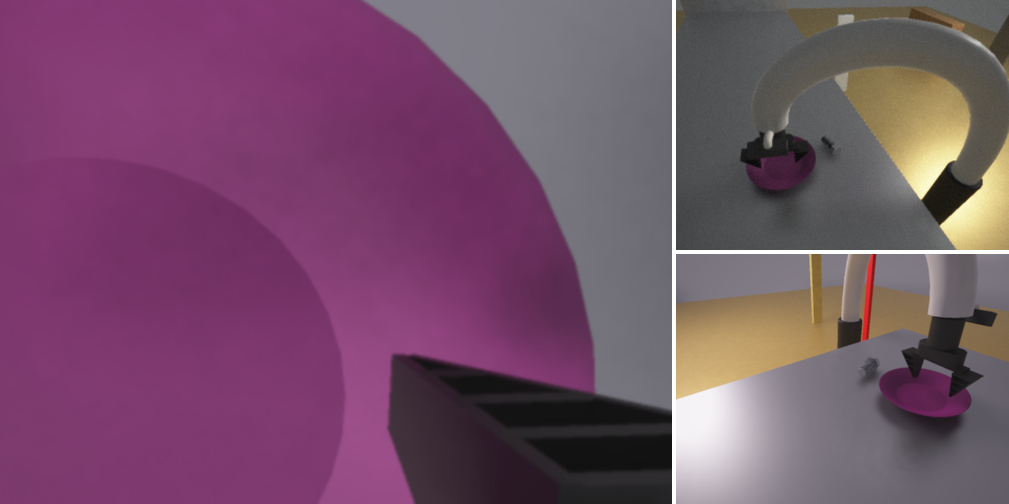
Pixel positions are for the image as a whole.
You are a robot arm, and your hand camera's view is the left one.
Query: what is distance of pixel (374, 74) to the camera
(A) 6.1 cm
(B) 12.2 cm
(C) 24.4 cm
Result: B
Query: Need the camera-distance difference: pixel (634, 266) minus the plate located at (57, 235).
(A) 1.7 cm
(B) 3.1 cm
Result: B
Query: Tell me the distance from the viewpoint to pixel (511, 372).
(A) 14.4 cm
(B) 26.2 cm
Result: A
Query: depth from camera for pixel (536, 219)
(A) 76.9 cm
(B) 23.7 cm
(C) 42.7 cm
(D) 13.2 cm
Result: D
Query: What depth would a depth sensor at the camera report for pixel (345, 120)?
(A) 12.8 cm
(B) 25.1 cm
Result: A
